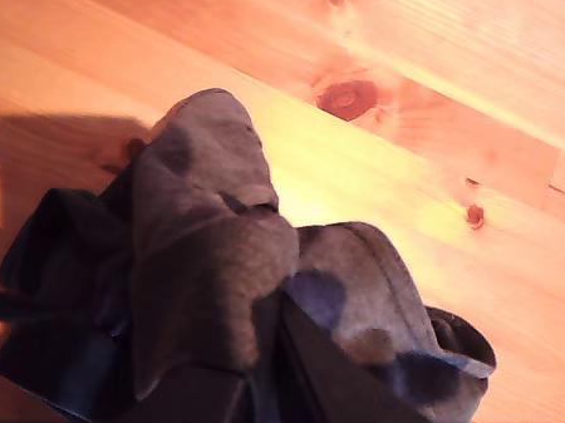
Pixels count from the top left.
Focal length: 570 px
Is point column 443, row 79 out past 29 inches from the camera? no
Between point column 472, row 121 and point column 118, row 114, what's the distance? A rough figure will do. 23 centimetres
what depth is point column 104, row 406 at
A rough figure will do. 26 centimetres
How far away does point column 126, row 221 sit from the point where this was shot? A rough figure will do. 31 centimetres
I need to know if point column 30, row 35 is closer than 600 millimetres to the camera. yes
